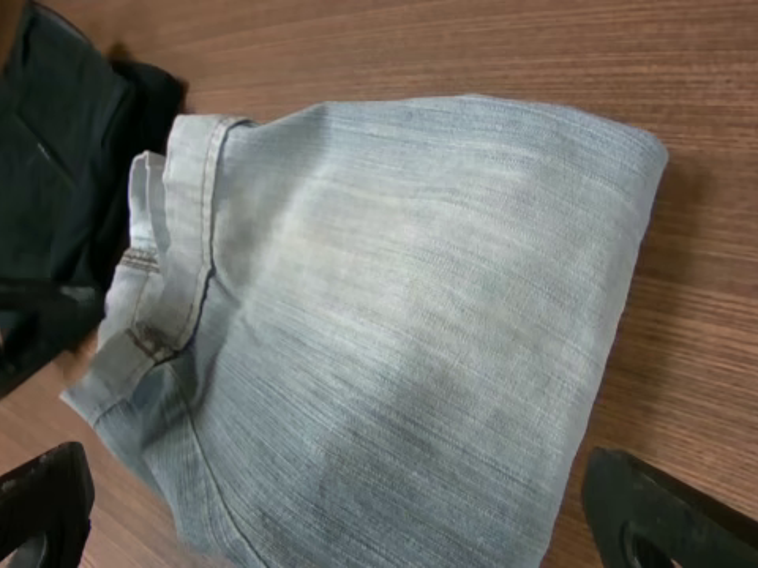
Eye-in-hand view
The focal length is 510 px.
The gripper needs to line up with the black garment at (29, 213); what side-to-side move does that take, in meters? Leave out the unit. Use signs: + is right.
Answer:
-0.28
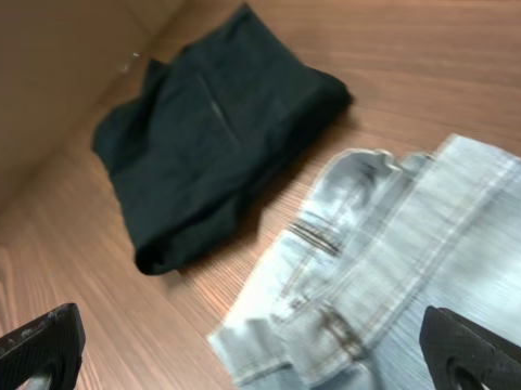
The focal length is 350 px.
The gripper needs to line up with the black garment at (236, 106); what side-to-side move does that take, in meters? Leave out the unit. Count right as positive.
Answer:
-0.03
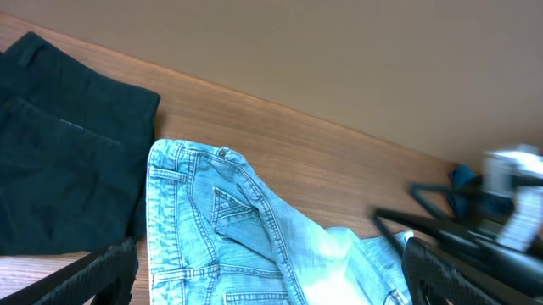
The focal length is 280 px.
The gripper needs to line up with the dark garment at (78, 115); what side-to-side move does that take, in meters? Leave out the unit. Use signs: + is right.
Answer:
-0.26
